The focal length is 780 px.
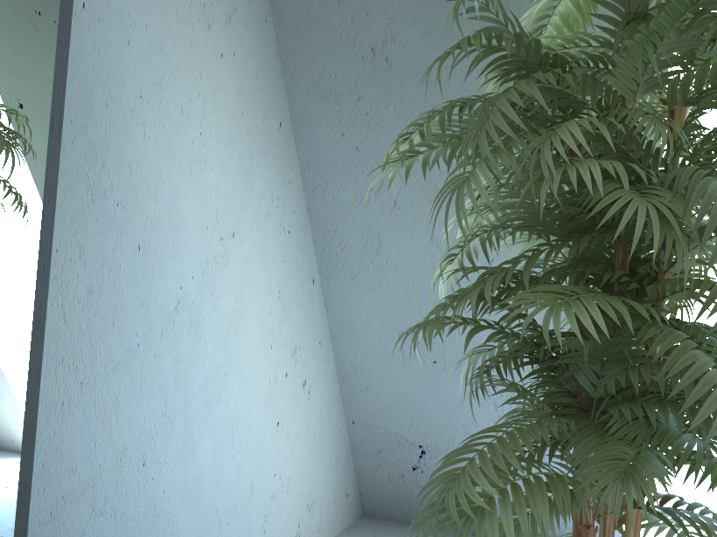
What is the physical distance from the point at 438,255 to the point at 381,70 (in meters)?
0.66

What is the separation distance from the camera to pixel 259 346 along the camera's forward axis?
240 cm

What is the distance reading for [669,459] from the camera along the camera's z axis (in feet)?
4.07

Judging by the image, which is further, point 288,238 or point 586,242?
point 288,238

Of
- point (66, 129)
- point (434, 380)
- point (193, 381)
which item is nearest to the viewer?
point (66, 129)

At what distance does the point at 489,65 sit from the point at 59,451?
46.4 inches

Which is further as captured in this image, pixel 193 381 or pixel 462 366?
pixel 462 366

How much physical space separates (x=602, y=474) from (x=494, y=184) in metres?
0.48

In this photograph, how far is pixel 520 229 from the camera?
5.02 ft

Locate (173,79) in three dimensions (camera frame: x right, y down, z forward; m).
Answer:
(-0.44, -0.45, 1.85)

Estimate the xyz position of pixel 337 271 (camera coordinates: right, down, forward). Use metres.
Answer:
(-0.08, 0.01, 2.82)

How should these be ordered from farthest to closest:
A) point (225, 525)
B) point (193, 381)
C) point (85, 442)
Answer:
point (225, 525), point (193, 381), point (85, 442)

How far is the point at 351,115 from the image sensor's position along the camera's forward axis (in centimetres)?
245

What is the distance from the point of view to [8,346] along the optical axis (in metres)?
1.41

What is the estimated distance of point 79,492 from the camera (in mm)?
1606

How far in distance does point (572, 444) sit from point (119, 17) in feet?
4.10

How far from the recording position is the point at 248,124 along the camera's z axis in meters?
2.24

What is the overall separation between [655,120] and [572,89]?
0.21 metres

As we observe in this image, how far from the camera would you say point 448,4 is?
217 centimetres

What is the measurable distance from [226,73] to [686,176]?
133cm

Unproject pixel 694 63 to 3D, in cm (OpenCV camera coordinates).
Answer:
(65, -40, 153)

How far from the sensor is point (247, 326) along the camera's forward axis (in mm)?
2318

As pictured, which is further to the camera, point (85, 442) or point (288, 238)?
point (288, 238)
